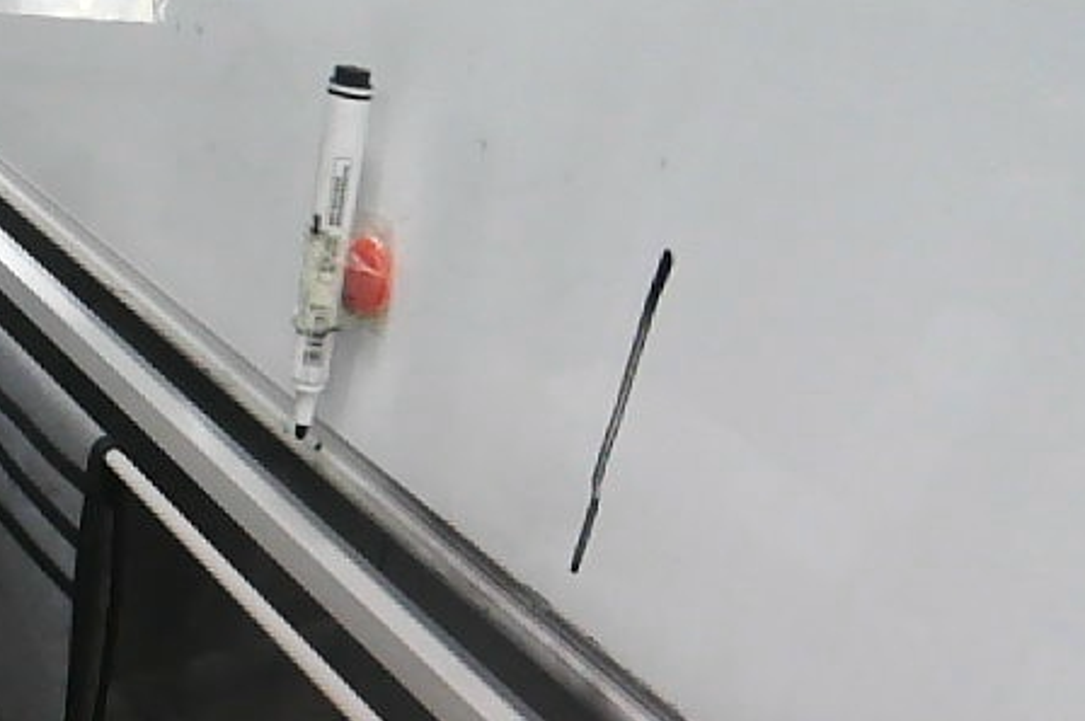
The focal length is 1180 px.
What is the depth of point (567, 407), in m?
0.369
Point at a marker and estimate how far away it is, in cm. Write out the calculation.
Pixel: (342, 153)
Opposite edges: (298, 439), (354, 65)
Apparent span = √((354 − 298)² + (439 − 65)²) = 378 px
True span ≈ 13.6 cm
Distance from the camera = focal length × true span ÷ apparent span = 1180 × 13.6 ÷ 378 = 42.5 cm
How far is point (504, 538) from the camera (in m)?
0.402
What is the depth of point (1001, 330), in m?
0.264
